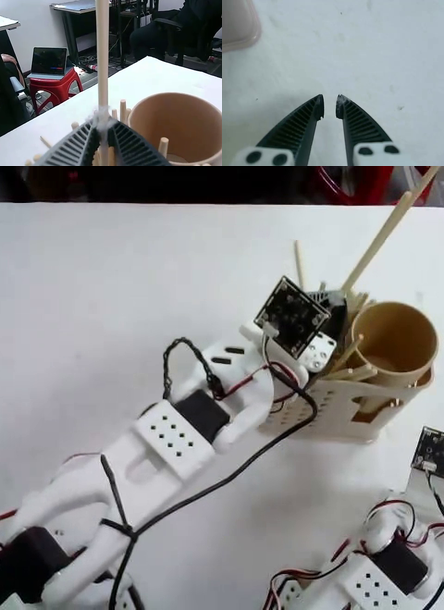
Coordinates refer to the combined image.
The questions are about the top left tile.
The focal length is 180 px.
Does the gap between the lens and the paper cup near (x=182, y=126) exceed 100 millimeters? Yes
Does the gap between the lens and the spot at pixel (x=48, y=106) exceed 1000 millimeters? Yes
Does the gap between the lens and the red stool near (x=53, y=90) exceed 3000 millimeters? No
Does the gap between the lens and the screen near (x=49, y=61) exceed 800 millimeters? Yes
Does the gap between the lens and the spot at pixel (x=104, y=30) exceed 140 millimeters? No
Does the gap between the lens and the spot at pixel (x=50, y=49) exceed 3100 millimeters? No
